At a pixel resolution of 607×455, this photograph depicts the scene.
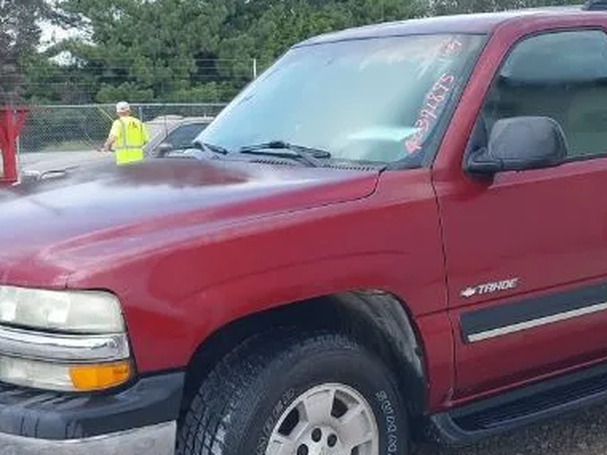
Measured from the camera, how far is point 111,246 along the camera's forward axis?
11.4 feet

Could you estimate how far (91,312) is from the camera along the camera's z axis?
11.1 feet

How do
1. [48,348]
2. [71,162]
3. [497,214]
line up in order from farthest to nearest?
[71,162], [497,214], [48,348]

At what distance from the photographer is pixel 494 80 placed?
169 inches

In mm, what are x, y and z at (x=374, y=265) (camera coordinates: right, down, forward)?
(247, 133, 3839)

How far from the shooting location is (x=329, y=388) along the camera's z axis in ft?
12.4

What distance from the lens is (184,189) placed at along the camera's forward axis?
13.0 ft

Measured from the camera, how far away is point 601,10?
16.0ft

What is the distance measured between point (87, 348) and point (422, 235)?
4.09 feet

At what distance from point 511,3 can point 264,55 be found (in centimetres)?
1531

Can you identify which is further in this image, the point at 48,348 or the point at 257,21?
the point at 257,21

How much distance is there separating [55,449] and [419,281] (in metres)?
1.36

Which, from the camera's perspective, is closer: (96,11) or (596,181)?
(596,181)

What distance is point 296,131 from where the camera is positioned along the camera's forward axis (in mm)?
4675

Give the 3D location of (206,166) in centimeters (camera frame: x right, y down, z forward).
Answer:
(-38, -24, 449)

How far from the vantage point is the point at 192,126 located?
6.92 metres

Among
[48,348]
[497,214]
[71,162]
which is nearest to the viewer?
[48,348]

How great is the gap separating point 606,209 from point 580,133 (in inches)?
13.3

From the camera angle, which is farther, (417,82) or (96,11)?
(96,11)

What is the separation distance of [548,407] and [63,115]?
2785 cm

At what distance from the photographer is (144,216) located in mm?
3652

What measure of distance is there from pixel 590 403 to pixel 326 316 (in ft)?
3.92

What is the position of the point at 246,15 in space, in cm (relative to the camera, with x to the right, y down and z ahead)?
(-229, -877, 4676)
